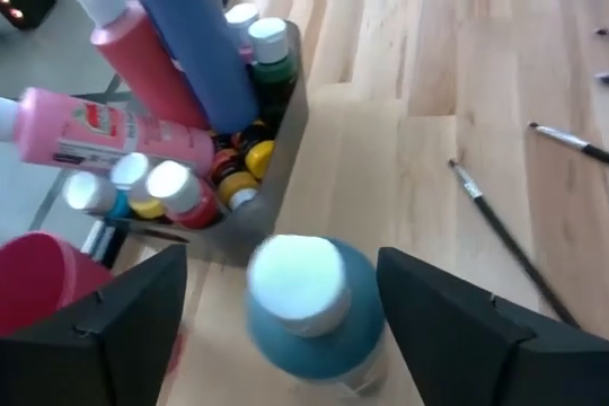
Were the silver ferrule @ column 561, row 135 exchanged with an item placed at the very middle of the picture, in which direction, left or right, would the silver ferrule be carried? left
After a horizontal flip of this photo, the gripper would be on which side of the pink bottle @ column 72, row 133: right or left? left
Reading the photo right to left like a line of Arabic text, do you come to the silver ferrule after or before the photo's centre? before
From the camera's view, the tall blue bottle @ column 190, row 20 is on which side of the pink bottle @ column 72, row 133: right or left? right
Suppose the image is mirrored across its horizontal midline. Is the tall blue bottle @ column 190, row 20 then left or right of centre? left
